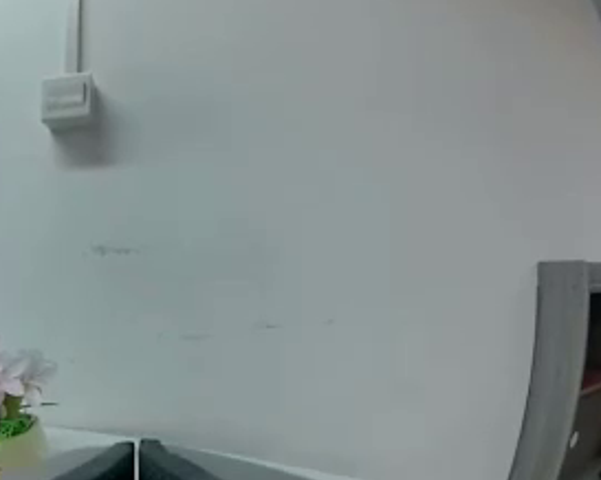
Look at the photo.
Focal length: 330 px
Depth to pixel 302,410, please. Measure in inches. Close to 21.8 inches.
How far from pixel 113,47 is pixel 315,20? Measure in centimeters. About 38.4 centimeters apart.
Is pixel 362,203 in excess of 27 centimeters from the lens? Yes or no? Yes
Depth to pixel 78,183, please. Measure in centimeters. 44.6 centimeters.
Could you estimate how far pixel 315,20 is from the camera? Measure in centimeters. It's about 62.8 centimeters away.
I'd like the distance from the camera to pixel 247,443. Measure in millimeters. Close to 513 millimeters.
